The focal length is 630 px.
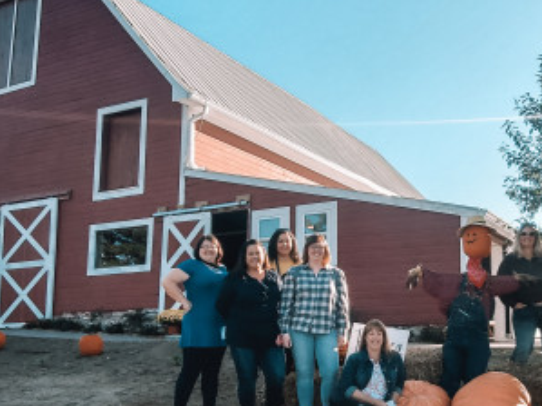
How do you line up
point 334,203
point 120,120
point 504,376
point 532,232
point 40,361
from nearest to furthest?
point 504,376, point 532,232, point 40,361, point 334,203, point 120,120

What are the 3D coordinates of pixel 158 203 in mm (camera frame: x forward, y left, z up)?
(13677, 2214, -70)

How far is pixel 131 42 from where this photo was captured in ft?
48.7

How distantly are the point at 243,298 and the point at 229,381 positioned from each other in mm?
2288

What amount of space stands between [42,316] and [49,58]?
592 centimetres

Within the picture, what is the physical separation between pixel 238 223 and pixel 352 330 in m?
7.64

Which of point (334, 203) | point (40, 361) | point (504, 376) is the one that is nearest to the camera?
point (504, 376)

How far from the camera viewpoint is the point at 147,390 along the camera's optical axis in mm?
7005

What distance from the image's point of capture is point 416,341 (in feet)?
32.4

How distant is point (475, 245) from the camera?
6.02 m

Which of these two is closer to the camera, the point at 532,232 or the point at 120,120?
the point at 532,232

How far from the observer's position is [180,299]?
16.7ft

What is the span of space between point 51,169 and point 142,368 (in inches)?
329

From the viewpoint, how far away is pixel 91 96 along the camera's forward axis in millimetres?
15134

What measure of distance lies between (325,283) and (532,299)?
214 centimetres

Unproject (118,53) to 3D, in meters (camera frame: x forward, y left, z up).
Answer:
(14.92, 3.18, 3.20)

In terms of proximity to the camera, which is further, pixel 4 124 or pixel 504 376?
pixel 4 124

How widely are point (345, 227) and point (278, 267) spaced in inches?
231

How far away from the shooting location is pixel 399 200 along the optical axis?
11.1 meters

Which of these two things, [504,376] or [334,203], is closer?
[504,376]

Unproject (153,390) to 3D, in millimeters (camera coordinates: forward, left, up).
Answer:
(6979, 1229, -2045)

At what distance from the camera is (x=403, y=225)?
10930mm

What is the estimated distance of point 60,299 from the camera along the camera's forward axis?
1456 centimetres
